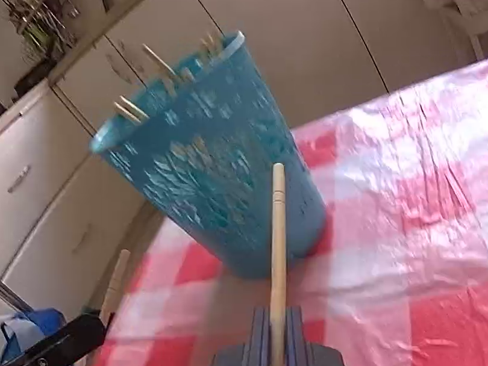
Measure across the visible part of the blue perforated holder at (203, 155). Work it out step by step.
Real size ≈ 10.6 cm
Edge pixels: (154, 204), (290, 133)
Apparent size = √((290 − 154)² + (204 − 133)²) = 153 px
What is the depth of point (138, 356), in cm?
30.5
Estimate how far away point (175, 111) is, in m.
0.191
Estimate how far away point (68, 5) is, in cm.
135.0
